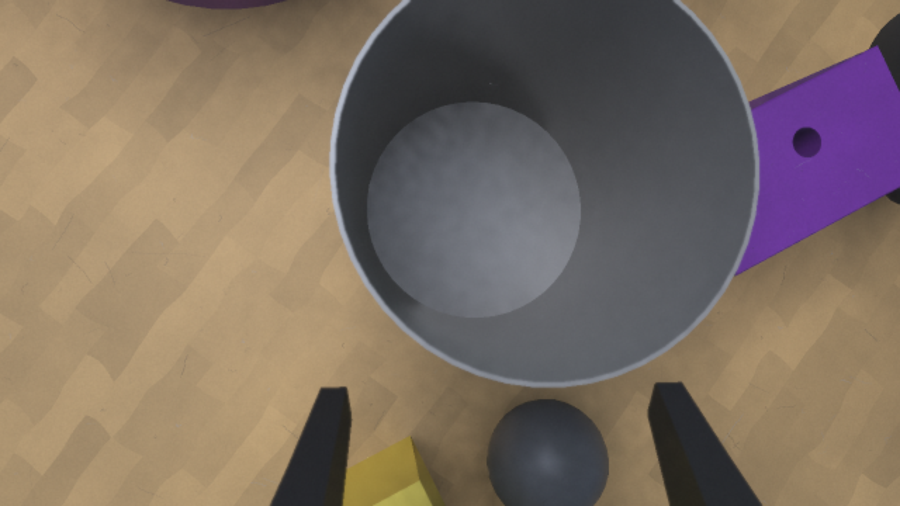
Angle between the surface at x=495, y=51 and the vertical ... 3°
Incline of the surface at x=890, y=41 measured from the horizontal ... 84°
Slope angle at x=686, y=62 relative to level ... 90°
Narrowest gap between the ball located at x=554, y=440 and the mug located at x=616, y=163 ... 2.8 centimeters
